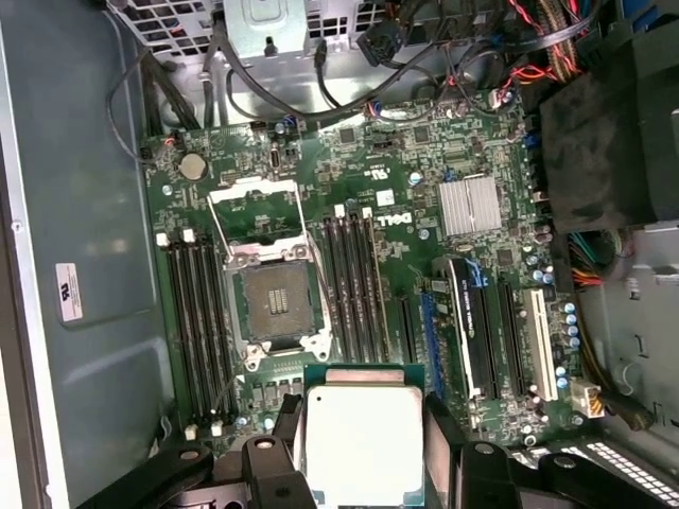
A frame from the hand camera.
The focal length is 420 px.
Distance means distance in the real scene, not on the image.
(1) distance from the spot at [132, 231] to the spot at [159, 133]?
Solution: About 9.5 cm, straight-line.
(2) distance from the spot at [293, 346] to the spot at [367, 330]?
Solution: About 5.9 cm, straight-line.
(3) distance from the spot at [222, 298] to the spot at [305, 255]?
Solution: About 7.4 cm, straight-line.
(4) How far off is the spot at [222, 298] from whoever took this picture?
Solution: Maybe 32.9 cm.
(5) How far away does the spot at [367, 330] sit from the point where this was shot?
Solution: Around 32.9 cm.
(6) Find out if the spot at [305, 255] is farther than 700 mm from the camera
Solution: No
